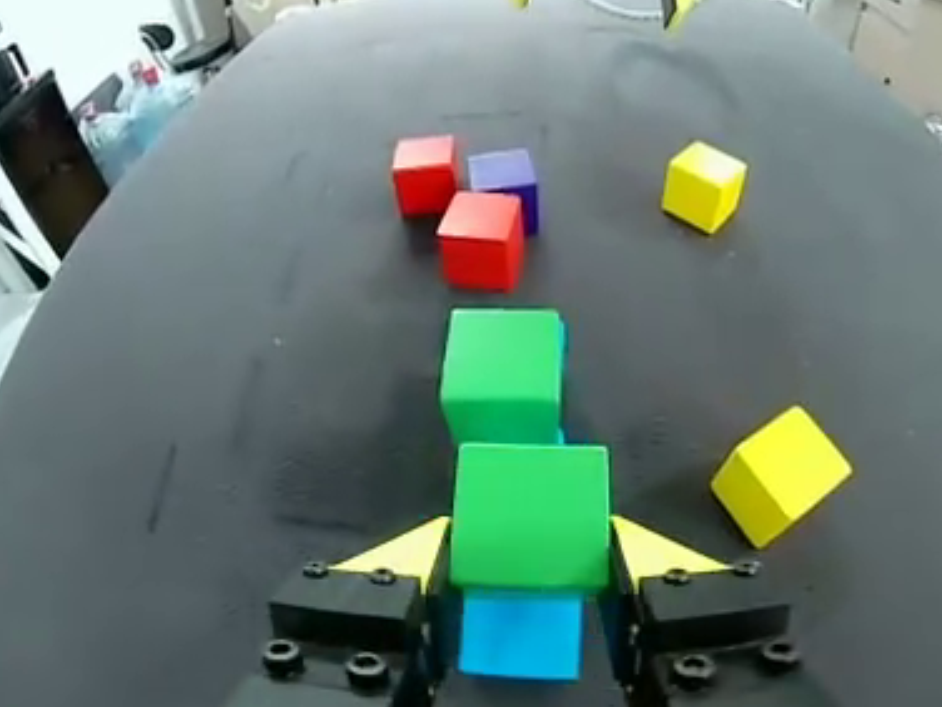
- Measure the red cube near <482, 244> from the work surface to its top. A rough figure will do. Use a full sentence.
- The red cube near <482, 244> rises 3 cm from the work surface.
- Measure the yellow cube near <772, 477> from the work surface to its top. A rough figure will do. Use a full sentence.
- As it sits, the yellow cube near <772, 477> is 3 cm tall.
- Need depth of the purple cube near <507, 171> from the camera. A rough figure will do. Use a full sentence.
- From the viewpoint of this photo, the purple cube near <507, 171> is 24 cm away.
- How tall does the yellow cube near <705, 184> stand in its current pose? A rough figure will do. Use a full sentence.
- The yellow cube near <705, 184> stands 3 cm high.
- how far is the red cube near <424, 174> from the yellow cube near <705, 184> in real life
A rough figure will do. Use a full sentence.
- The actual distance between the yellow cube near <705, 184> and the red cube near <424, 174> is close to 14 cm.
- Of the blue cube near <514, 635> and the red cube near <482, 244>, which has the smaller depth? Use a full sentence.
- Between the blue cube near <514, 635> and the red cube near <482, 244>, the one closer to the camera is the blue cube.
